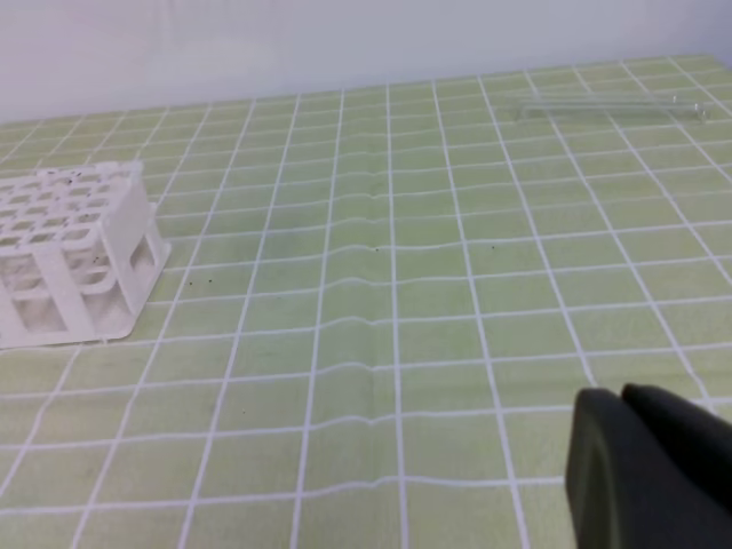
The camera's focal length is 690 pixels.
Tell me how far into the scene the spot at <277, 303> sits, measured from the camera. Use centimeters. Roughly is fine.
42 centimeters
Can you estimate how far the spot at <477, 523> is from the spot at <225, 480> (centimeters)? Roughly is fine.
11 centimeters
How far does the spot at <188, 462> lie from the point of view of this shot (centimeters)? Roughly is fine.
33 centimeters
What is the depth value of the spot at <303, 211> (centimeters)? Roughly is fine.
52 centimeters
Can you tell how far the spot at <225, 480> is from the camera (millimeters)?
314 millimeters
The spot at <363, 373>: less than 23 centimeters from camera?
no
